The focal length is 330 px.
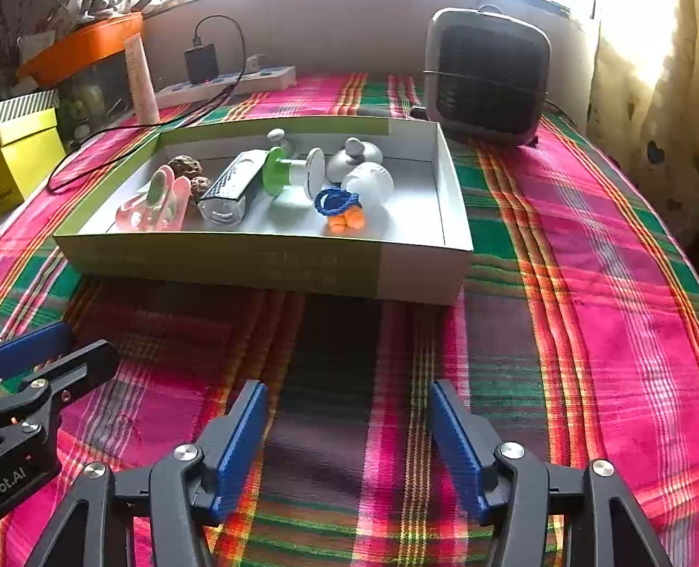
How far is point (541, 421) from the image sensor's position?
0.111 meters

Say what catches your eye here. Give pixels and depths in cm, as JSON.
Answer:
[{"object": "box", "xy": [267, 261], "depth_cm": 14.1}]

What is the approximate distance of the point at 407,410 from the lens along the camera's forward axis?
0.119m

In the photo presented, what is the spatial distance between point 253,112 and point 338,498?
1.273ft

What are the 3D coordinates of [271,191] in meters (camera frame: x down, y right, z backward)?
(-0.058, -0.049, -0.199)

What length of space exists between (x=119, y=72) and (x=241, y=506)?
0.727 m

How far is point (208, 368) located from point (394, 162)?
195 millimetres

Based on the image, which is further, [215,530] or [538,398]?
[538,398]

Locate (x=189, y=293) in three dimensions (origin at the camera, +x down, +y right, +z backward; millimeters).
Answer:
(4, -84, -159)

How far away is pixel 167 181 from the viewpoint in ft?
0.536

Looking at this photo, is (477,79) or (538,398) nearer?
(538,398)

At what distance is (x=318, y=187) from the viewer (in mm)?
203

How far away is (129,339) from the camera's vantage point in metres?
0.140

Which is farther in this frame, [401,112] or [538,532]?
[401,112]

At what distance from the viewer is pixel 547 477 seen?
0.058 metres

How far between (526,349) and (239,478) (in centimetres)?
12.9

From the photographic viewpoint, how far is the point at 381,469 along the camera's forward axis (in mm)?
103

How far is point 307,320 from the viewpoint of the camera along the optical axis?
0.484ft
